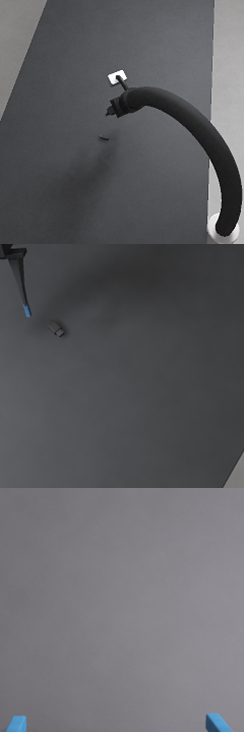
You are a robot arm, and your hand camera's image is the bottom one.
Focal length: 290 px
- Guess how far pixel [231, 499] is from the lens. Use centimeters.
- Around 28.0 centimeters
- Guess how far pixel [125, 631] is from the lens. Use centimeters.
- Around 23.7 centimeters
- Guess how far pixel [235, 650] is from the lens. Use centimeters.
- Around 23.4 centimeters
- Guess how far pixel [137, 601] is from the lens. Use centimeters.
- Around 24.5 centimeters
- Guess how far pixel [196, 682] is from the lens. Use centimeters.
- Around 22.6 centimeters
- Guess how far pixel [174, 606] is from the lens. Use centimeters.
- Around 24.5 centimeters
